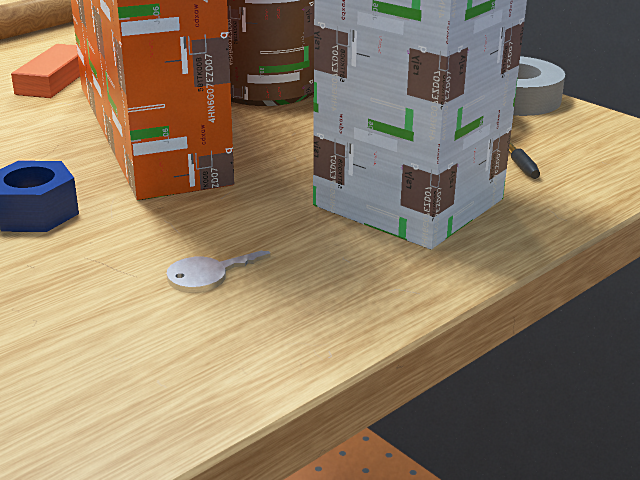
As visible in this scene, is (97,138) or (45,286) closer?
(45,286)

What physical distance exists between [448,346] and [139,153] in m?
0.187

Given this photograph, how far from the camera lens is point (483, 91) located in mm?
426

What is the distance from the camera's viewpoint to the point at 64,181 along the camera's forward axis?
1.479 feet

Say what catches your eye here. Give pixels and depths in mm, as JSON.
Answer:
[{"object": "plug", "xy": [524, 162], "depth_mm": 508}, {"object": "block", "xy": [47, 72], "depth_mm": 603}]

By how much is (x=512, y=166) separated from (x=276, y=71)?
162 mm

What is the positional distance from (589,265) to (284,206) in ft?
0.507

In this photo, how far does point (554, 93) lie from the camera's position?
0.588 metres

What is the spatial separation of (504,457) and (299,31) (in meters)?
0.849

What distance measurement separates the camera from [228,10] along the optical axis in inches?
22.29

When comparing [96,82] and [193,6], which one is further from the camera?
[96,82]

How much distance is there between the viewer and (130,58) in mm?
442

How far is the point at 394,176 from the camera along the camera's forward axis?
43.3cm

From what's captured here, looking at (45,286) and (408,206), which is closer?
(45,286)

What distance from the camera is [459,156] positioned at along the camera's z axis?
1.404 ft

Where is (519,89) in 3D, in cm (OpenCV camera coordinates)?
(12.5, -9.4, 57.8)

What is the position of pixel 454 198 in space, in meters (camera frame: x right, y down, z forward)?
(0.064, -0.020, 0.438)

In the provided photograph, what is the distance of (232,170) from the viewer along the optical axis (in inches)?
19.30
